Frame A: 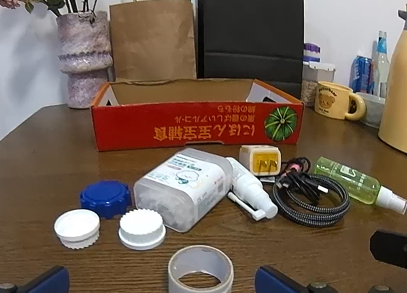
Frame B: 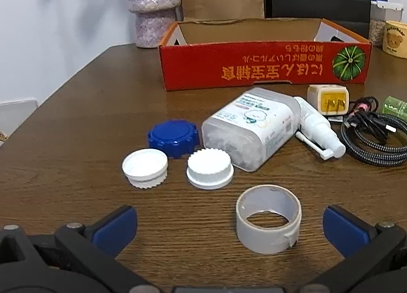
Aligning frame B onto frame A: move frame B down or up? down
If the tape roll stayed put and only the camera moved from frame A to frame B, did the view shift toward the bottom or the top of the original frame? the bottom
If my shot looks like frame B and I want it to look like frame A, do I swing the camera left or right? right
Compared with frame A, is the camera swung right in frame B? no
